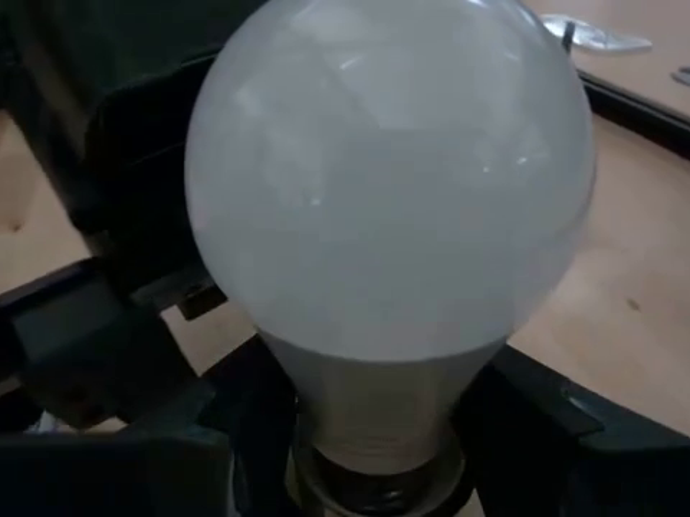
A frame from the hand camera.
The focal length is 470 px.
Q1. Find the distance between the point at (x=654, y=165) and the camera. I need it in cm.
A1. 35.0

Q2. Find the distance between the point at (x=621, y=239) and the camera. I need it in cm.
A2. 28.1

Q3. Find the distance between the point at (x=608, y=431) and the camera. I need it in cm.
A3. 6.0

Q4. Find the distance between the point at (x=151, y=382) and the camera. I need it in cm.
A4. 10.7

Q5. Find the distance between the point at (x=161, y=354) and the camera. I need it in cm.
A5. 10.7

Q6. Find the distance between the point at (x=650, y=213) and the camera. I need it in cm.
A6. 30.2

